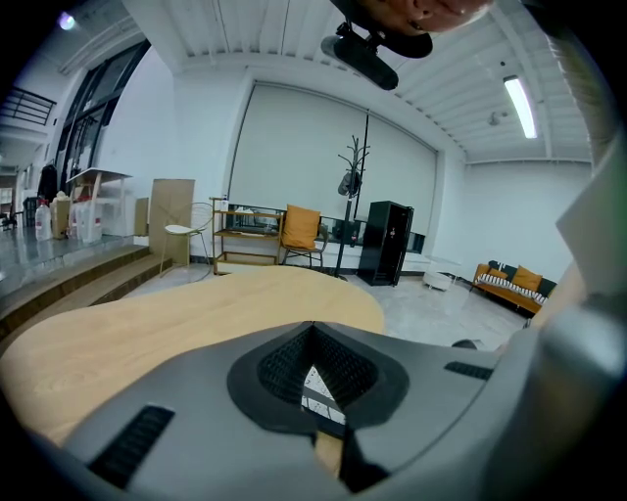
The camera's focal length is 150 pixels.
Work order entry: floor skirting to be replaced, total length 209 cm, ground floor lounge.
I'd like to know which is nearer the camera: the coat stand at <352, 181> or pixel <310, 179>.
the coat stand at <352, 181>
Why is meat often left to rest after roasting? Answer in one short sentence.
Resting helps the meat keep its juices when it is cut.
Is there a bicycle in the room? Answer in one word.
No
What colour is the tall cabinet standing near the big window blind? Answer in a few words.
Black
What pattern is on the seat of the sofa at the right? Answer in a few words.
Black and white stripes
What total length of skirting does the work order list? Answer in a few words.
209 cm
